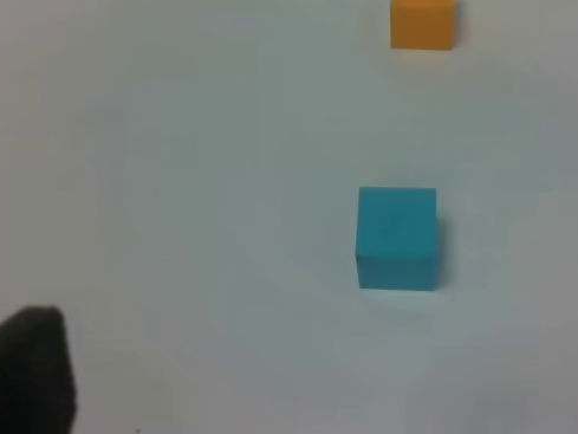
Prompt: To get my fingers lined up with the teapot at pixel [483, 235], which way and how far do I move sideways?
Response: I'd need a view that shows the teapot, and this one doesn't.

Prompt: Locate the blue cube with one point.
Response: [395, 237]

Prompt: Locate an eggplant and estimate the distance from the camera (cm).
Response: I can't spot any eggplant.

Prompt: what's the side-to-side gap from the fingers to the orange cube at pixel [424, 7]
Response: Right: 7.8 cm.

